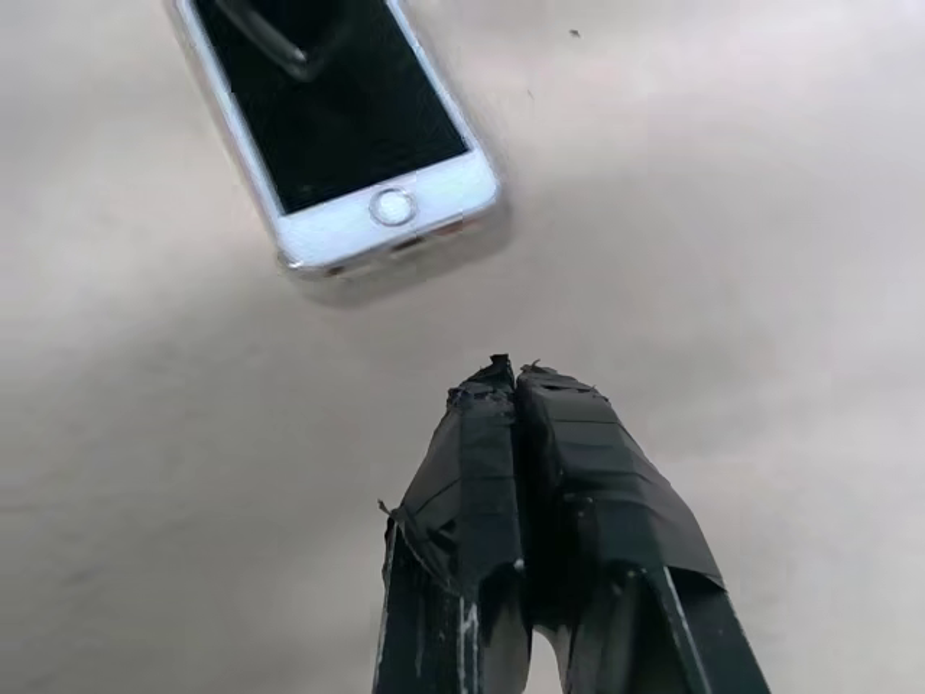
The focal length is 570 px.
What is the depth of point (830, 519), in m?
0.13
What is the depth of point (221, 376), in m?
0.12
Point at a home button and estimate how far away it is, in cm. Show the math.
Position in the image: (392, 207)
Opposite edges: (370, 207), (414, 207)
Span in the image = 414 - 370 = 44 px
Actual span ≈ 1.0 cm
Distance from the camera = focal length · actual span / span in the image = 570 · 1.0 / 44 = 13.0 cm
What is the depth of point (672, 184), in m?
0.15
